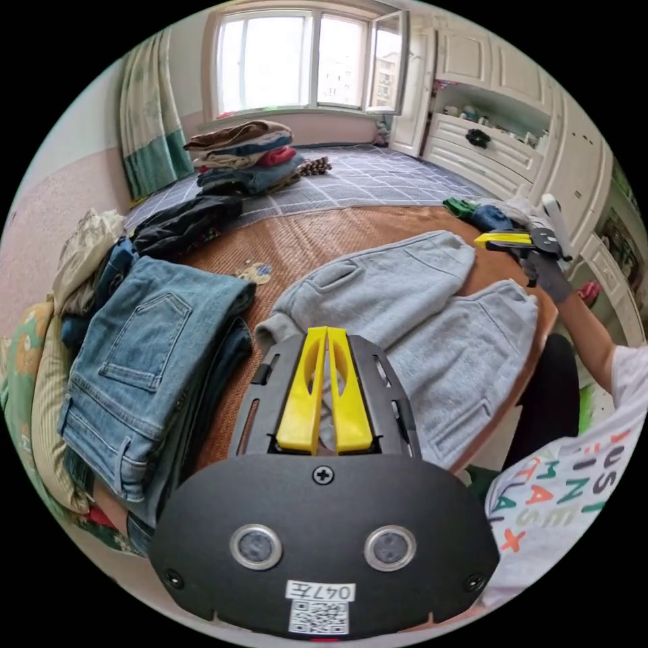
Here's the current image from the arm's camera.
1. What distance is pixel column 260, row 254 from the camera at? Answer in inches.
19.9 inches
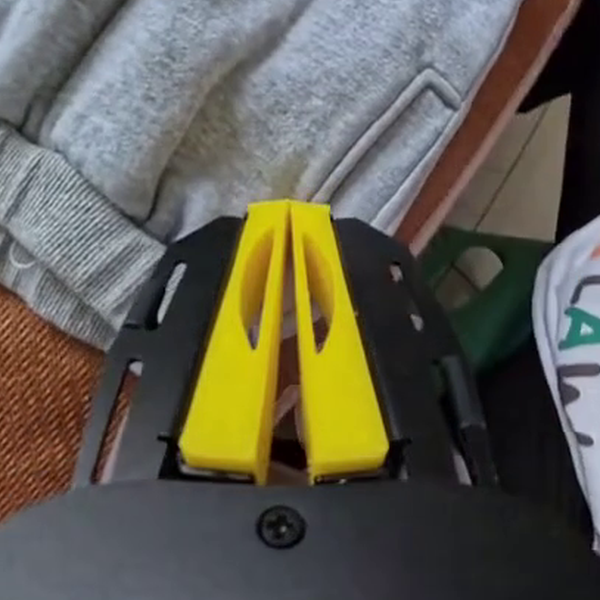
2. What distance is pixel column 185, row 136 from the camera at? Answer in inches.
8.7 inches
